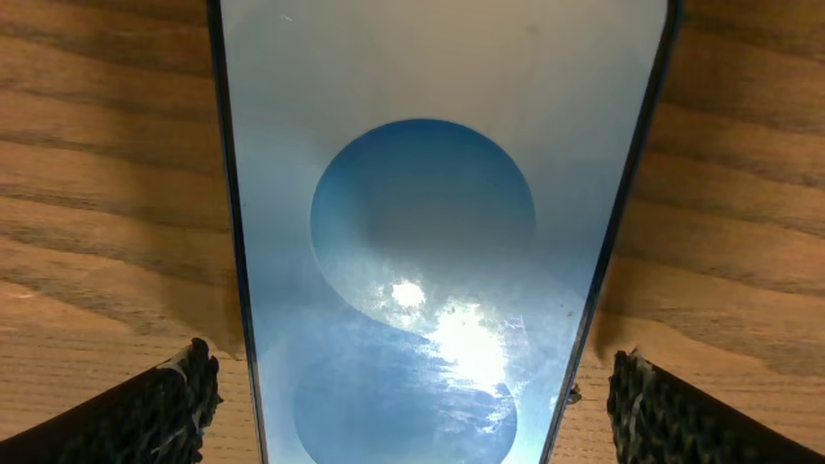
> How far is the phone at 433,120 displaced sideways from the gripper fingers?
right: 0.004 meters
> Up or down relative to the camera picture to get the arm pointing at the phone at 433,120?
up
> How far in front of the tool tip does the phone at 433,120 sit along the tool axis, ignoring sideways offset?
0.007 meters
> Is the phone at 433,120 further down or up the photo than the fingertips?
up
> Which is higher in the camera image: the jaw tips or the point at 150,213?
the point at 150,213
